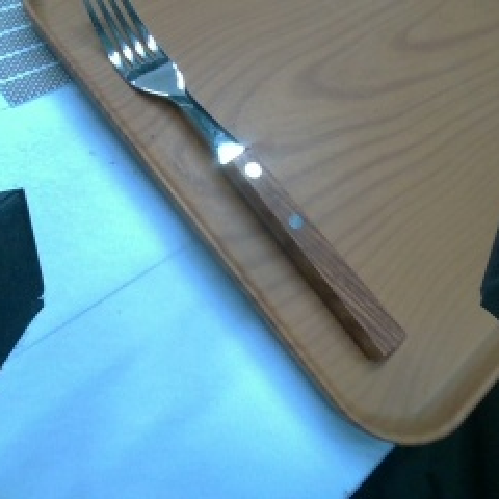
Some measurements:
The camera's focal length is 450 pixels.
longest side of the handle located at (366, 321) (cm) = 10.0
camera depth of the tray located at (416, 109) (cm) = 23.2
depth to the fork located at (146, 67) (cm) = 20.4
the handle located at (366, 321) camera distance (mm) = 179
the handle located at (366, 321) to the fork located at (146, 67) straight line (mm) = 146
